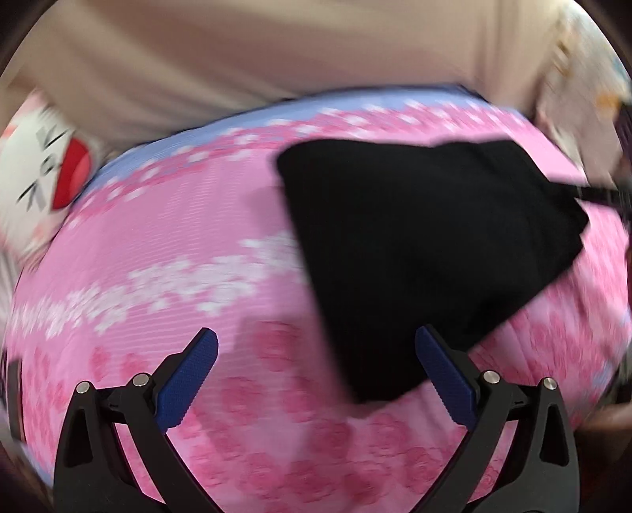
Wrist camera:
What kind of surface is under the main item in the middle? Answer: It is lying on a pink sheet with a floral pattern and a blue edge, which looks like bedding.
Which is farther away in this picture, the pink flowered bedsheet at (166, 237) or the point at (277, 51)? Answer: the point at (277, 51)
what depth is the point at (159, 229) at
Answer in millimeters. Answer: roughly 269 millimeters
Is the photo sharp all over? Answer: No, parts of it are blurry, especially towards the edges and background.
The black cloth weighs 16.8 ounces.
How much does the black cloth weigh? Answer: The black cloth weighs 16.8 ounces.
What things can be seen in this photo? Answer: There is a folded black cloth, a pink floral sheet, a white cushion with a red and black design, beige fabric at the back, and gripper fingers with blue pads.
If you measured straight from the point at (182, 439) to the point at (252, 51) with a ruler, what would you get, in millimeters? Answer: roughly 548 millimeters
